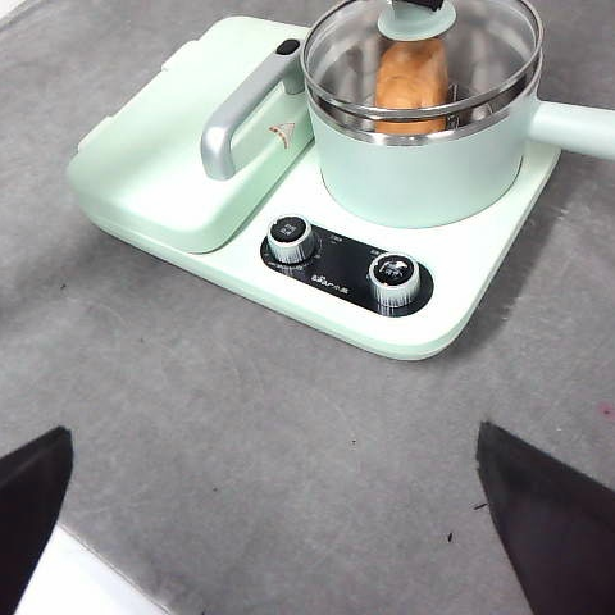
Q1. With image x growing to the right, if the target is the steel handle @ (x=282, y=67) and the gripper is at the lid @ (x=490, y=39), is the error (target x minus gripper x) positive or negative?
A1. negative

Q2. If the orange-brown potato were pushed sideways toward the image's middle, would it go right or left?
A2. left

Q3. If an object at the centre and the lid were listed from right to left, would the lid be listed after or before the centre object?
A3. before

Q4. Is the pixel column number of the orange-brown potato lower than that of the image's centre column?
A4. no

